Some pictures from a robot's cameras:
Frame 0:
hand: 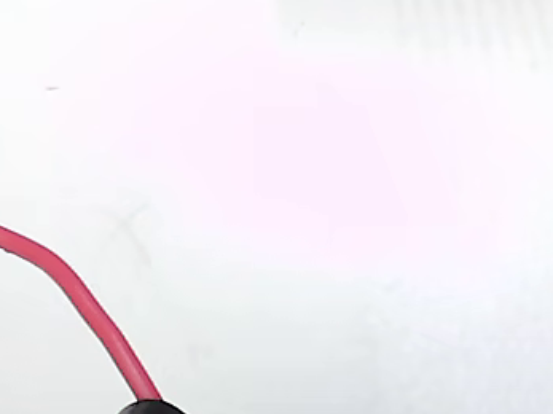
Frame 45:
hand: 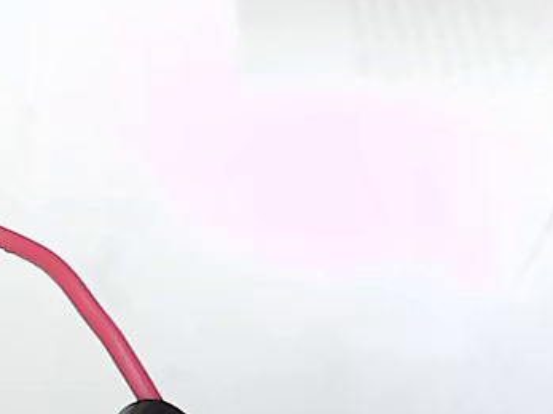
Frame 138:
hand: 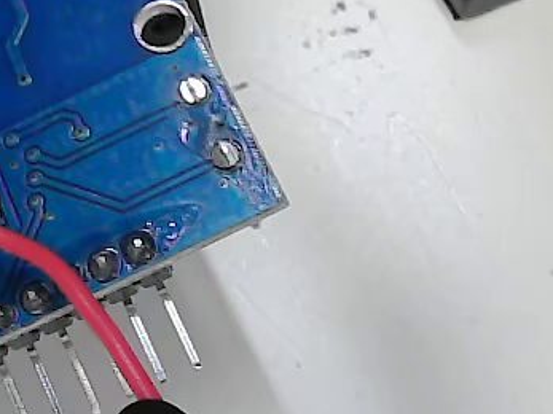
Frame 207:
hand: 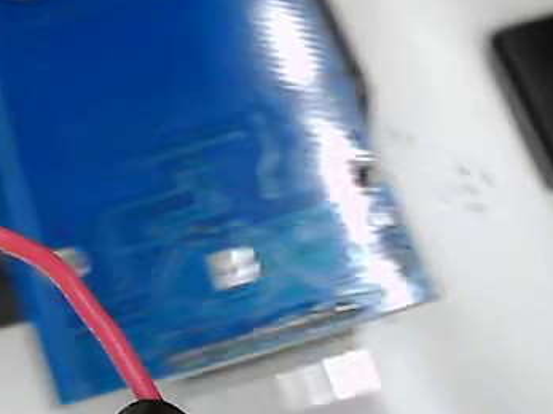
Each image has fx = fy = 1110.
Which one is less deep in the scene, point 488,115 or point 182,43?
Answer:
point 182,43
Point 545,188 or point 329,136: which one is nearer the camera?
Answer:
point 329,136
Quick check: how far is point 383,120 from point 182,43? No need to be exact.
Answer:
around 9 centimetres
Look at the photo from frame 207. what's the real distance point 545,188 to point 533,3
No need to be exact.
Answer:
around 6 centimetres
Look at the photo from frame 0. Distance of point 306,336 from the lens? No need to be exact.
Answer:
around 26 centimetres
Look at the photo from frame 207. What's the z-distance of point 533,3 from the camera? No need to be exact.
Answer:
around 33 centimetres
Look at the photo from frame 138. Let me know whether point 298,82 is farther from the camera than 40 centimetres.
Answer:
nope
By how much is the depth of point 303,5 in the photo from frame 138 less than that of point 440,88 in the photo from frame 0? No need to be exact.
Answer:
5 centimetres
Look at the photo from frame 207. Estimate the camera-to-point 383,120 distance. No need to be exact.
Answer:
around 32 centimetres
